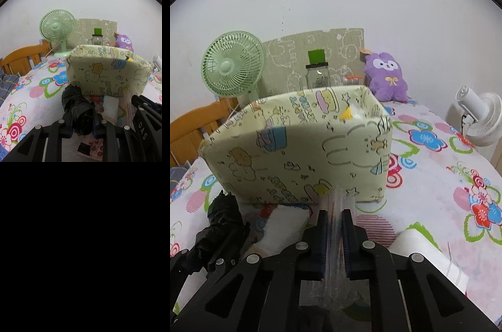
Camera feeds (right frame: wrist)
From where the picture was taken, the green fan at <231, 66> is about 29 cm away.
In this photo, of the pale yellow cloth bin at <310, 153> and the bed at <450, 163>, the one closer to the camera is the pale yellow cloth bin.
The camera depth at the spot at pixel <277, 180> is 15 cm.
In camera coordinates, the purple plush toy at <386, 76> has a depth of 43 cm.
